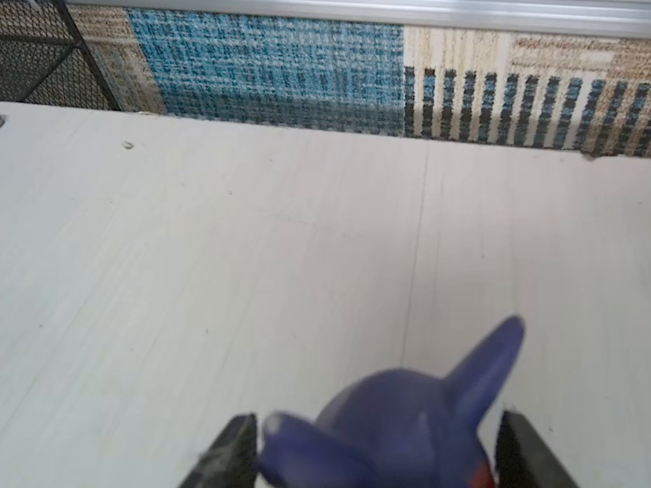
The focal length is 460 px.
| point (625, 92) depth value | 29 centimetres |
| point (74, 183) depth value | 22 centimetres |
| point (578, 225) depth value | 17 centimetres |
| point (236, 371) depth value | 15 centimetres |
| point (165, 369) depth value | 16 centimetres |
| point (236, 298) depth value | 17 centimetres |
